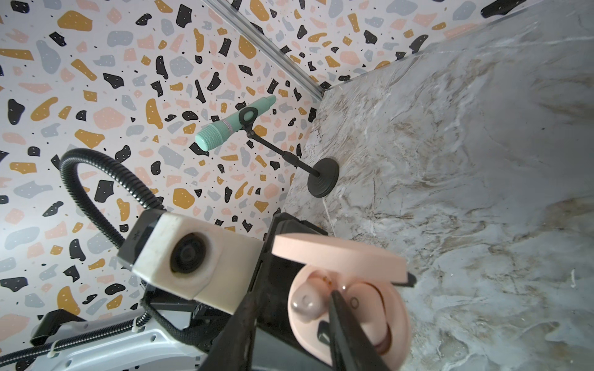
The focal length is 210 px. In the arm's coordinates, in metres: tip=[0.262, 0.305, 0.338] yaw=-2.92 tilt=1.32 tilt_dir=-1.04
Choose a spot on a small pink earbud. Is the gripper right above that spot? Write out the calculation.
Small pink earbud: at (362, 295)
Spot straight below the gripper: (306, 305)
Gap right in the picture ≈ 0.025 m
Gap up in the picture ≈ 0.002 m
Picture right, in the arm's axes = (cos(yaw), sin(yaw)) = (cos(-2.92), sin(-2.92)) = (-0.976, -0.220)
Picture up, in the arm's axes = (-sin(yaw), cos(yaw)) = (0.220, -0.976)
Move = gap right × picture right + gap up × picture up = 0.025 × (-0.976, -0.220) + 0.002 × (0.220, -0.976) = (-0.024, -0.007) m
New position = tip + move = (0.262, 0.305) + (-0.024, -0.007) = (0.238, 0.298) m
Length of the move = √((-0.024)² + (-0.007)²) = 0.025 m
Lined up (within 0.02 m)? 0.025 ≥ 0.02, so no
